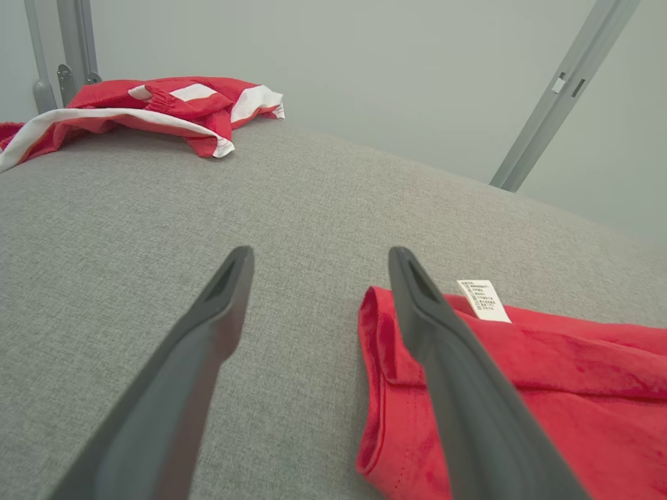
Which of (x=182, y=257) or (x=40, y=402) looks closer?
(x=40, y=402)

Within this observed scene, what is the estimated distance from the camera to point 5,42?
1.552 feet

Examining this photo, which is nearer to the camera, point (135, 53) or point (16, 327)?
point (16, 327)

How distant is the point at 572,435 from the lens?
0.187 m

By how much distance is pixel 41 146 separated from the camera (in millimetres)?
273

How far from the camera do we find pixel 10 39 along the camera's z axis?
48.1 centimetres

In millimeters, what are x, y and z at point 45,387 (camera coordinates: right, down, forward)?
(-132, 64, 144)

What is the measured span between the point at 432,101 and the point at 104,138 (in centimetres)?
56.2

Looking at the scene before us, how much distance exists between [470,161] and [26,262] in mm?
729

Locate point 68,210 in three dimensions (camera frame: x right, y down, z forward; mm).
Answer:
(-186, -28, 221)

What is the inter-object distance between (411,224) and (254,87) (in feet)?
0.883

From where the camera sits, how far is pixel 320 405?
17.3 centimetres

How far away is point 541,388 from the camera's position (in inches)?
7.88

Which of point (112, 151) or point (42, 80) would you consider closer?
point (112, 151)

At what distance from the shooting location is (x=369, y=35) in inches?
23.06

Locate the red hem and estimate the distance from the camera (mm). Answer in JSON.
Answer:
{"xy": [560, 388], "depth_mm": 203}

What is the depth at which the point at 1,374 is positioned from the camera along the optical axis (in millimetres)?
142

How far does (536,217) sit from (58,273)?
0.447 metres
